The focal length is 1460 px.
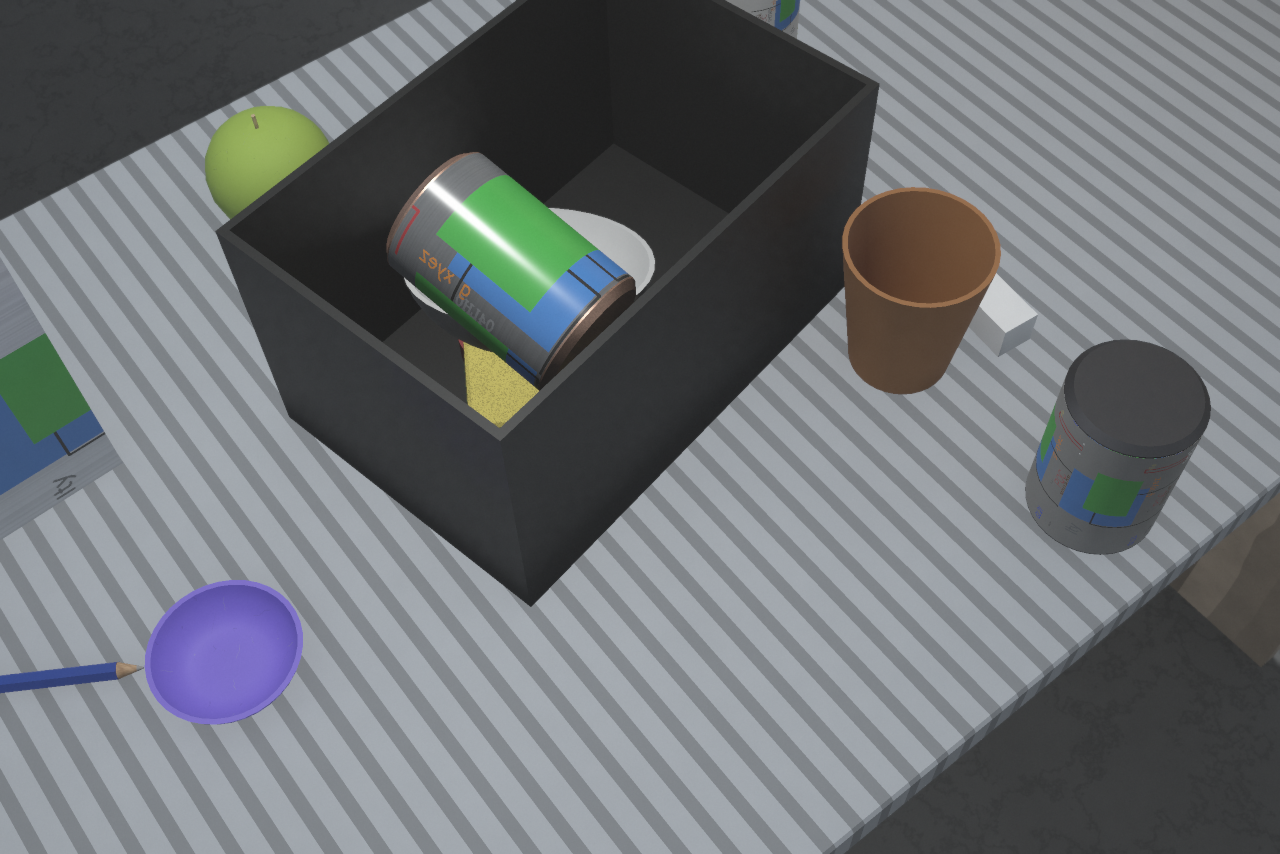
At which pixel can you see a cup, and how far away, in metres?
(916, 267), 0.882 metres

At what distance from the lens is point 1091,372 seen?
75.6cm

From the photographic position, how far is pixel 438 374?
0.896 metres

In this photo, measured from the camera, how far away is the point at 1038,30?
1059mm

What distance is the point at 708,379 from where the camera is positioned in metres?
0.833

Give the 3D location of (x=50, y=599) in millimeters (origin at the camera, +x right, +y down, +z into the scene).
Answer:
(-331, 97, 820)

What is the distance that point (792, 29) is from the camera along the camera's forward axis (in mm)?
943

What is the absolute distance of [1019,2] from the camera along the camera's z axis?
1076 millimetres

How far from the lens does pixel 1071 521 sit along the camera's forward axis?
2.623 ft

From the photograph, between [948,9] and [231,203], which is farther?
[948,9]

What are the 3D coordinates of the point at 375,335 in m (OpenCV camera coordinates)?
(-0.163, -0.057, 0.901)

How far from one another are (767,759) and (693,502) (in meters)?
0.160

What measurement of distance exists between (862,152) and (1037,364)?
17.9 cm

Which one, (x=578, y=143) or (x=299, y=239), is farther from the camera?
(x=578, y=143)

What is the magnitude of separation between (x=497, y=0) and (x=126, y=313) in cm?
36.6

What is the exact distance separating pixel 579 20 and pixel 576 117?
7.5 centimetres

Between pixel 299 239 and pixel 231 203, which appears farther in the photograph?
pixel 231 203

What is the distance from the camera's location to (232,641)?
2.620 feet
